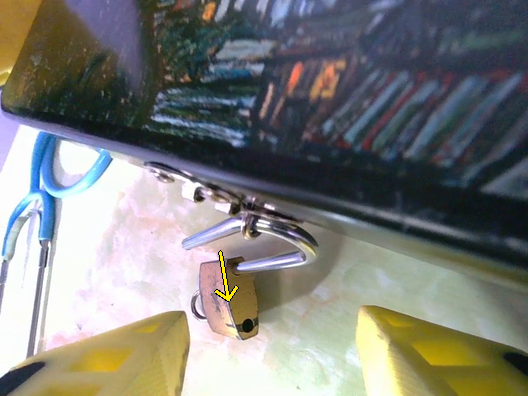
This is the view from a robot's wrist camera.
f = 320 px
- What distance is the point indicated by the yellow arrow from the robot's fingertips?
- The point indicated by the yellow arrow is located 3 cm from the end effector's fingertips.
